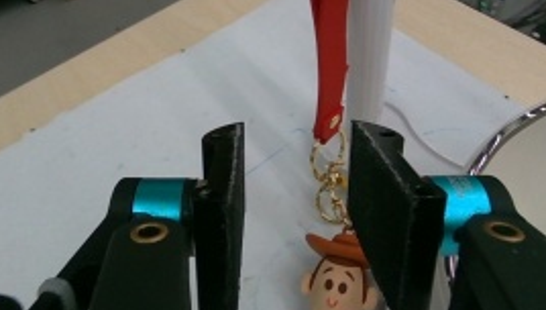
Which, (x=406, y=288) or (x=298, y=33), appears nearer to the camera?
(x=406, y=288)

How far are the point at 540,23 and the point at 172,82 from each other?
118.5 centimetres

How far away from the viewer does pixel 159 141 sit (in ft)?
0.971

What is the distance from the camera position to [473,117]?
27.8 centimetres

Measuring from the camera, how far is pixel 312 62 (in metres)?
0.324

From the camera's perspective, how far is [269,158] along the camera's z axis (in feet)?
0.909

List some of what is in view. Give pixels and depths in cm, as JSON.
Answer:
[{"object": "white stand", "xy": [375, 5], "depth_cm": 18.2}]

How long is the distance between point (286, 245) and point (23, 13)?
1688 millimetres

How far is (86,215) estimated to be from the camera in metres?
0.268

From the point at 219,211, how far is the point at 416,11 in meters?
0.339

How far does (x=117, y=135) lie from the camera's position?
0.997 ft

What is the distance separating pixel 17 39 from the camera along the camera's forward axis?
57.28 inches

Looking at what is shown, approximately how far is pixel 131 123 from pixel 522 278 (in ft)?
0.935

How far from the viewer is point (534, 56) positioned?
32.5cm

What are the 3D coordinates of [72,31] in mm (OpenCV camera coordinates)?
(-676, -415, 1444)

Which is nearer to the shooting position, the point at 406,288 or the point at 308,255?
the point at 406,288

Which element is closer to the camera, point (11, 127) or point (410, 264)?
point (410, 264)

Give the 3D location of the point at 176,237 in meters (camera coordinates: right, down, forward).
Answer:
(-0.015, 0.012, 0.067)
